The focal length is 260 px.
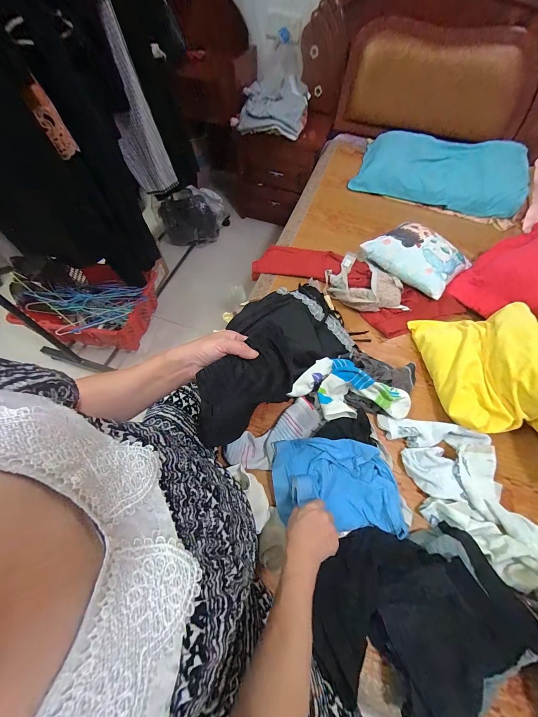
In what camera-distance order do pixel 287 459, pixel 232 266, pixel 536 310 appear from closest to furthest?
pixel 287 459 → pixel 536 310 → pixel 232 266

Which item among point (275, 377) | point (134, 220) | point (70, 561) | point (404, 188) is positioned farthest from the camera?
point (404, 188)

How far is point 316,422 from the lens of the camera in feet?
2.091

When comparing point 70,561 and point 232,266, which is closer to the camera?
point 70,561

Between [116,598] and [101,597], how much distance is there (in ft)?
0.035

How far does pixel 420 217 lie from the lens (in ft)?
3.641

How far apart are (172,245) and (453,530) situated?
1.695m

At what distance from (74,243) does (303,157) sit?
3.783 feet

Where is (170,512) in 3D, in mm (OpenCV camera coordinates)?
(-94, 147, 250)

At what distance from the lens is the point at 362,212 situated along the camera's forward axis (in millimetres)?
1115

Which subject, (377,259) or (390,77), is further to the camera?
(390,77)

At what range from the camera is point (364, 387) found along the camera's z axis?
25.44 inches

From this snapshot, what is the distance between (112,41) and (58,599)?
1035 mm

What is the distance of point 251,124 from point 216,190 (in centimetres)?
50.5

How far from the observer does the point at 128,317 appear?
42.33 inches

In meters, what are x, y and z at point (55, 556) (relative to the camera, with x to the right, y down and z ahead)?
(-0.130, 0.121, 0.160)

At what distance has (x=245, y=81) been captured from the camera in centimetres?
134.2

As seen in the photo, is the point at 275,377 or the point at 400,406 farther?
the point at 400,406

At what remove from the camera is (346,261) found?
89.4 cm

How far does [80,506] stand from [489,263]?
114.6cm

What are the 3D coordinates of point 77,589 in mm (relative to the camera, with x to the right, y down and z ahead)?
(-115, 139, 158)

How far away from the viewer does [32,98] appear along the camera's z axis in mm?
545

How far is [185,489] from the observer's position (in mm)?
298
